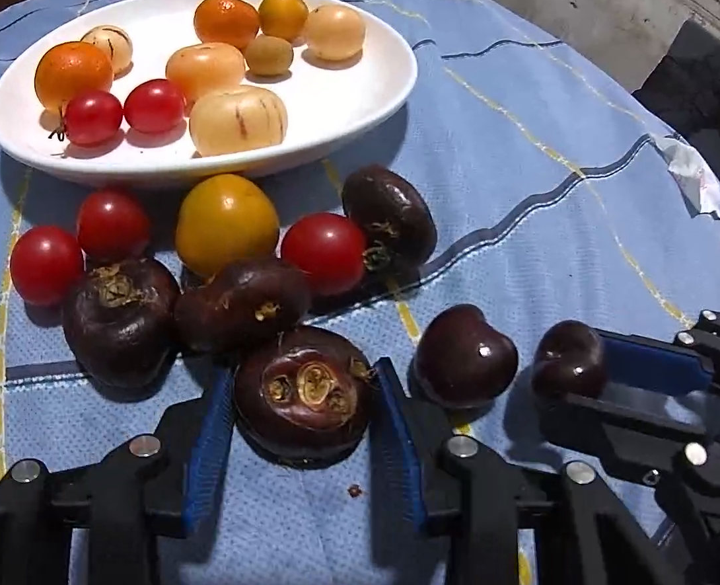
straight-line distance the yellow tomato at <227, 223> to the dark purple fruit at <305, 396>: 0.060m
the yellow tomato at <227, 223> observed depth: 0.124m
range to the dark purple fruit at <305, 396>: 0.107m
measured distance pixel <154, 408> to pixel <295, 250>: 0.071m
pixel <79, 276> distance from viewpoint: 0.117m
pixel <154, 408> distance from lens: 0.115m
